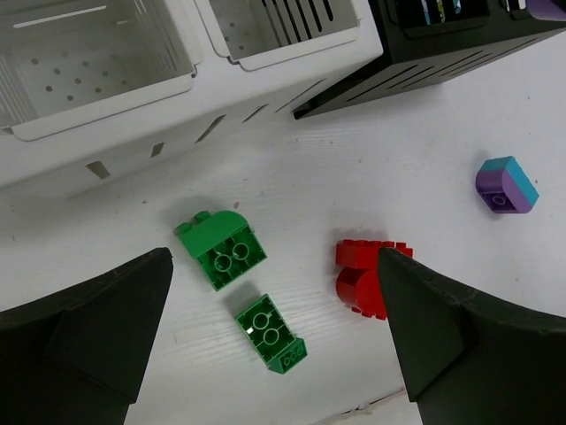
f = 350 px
Input: If this photo were rotated 360 degrees, which side would the black container @ (425, 55) be on, left or right?
Output: right
Input: Looking at a transparency of this image from the side where it reads correctly, is the black container @ (425, 55) to the left or right?
Output: right
